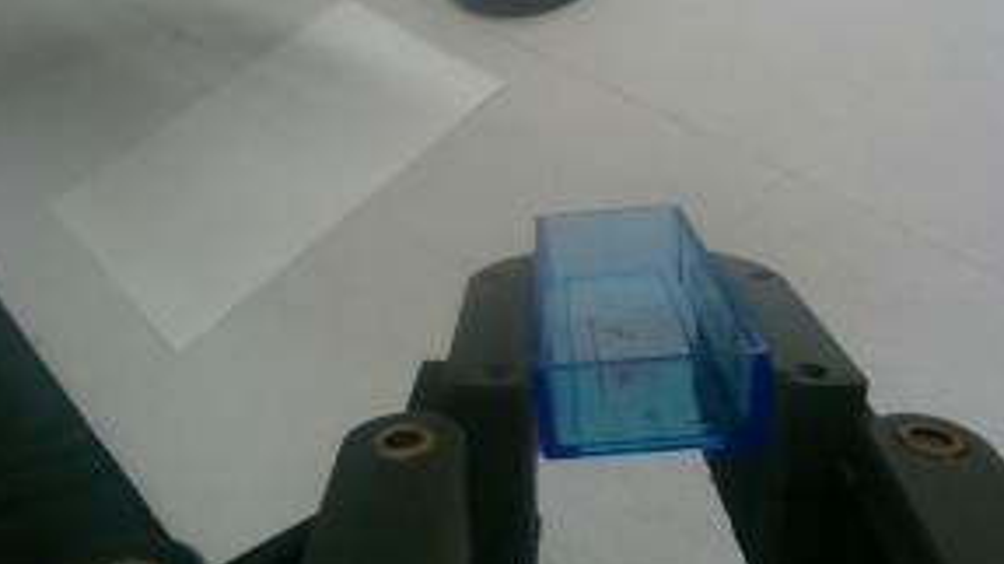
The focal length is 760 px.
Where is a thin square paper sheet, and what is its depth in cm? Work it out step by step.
Position in the image: (194, 215)
Edge pixels: (114, 279), (410, 38)
Size in the image = sqrt((410 - 114)^2 + (279 - 38)^2) = 382 px
Physical size: about 14.5 cm
Distance from the camera = focal length * physical size / size in the image = 760 * 14.5 / 382 = 28.8 cm
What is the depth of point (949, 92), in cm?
25.2
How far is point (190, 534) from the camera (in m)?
0.201
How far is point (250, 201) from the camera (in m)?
0.273
